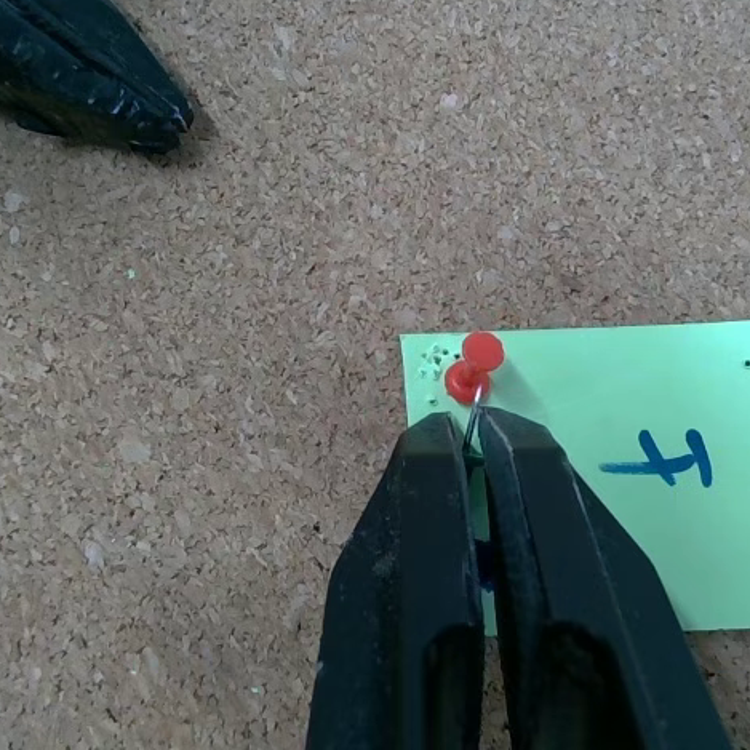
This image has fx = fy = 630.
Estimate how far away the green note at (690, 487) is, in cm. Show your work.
Actual size ≈ 5.1 cm
Edges: (683, 325), (697, 628)
Size in the image = √((697 − 683)² + (628 − 325)²) = 303 px
Distance from the camera = focal length × actual size ÷ size in the image = 630 × 5.1 ÷ 303 = 10.6 cm
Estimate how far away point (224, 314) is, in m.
0.114
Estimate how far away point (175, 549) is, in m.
0.105
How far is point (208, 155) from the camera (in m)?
0.121
